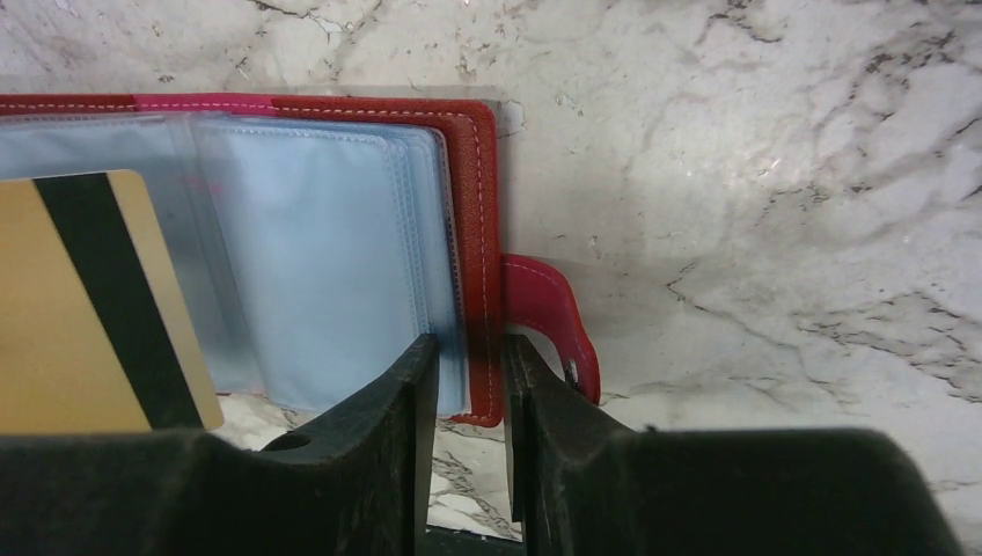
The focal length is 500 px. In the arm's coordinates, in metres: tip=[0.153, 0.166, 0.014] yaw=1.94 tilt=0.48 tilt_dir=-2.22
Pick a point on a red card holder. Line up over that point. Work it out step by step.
Red card holder: pixel (536, 304)
Going straight down, the gripper lands at: (471, 343)
Gap right in the image ~ 0.019 m
Gap up in the image ~ 0.015 m
Image right, in the arm's axes = (cos(yaw), sin(yaw)) = (cos(1.94), sin(1.94)) = (-0.361, 0.933)
Image up, in the arm's axes = (-sin(yaw), cos(yaw)) = (-0.933, -0.361)
Move = gap right * image right + gap up * image up = 0.019 * (-0.361, 0.933) + 0.015 * (-0.933, -0.361) = (-0.021, 0.012) m
Target = tip + move = (0.153, 0.166) + (-0.021, 0.012) = (0.132, 0.178) m
Distance to move = sqrt((-0.021)**2 + 0.012**2) = 0.024 m
Lined up already (within 0.02 m)? 0.024 >= 0.02, so no
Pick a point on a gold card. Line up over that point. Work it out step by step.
Gold card: pixel (103, 371)
Going straight down, the gripper lands at: (471, 343)
Gap right in the image ~ -0.083 m
Gap up in the image ~ 0.006 m (measured in the arm's xy plane; from this camera angle, the point appears below the landing spot)
Image right, in the arm's axes = (cos(yaw), sin(yaw)) = (cos(1.94), sin(1.94)) = (-0.361, 0.933)
Image up, in the arm's axes = (-sin(yaw), cos(yaw)) = (-0.933, -0.361)
Move = gap right * image right + gap up * image up = -0.083 * (-0.361, 0.933) + 0.006 * (-0.933, -0.361) = (0.024, -0.080) m
Target = tip + move = (0.153, 0.166) + (0.024, -0.080) = (0.177, 0.086) m
Distance to move = sqrt(0.024**2 + (-0.080)**2) = 0.084 m
Lined up already (within 0.02 m)? 0.084 >= 0.02, so no
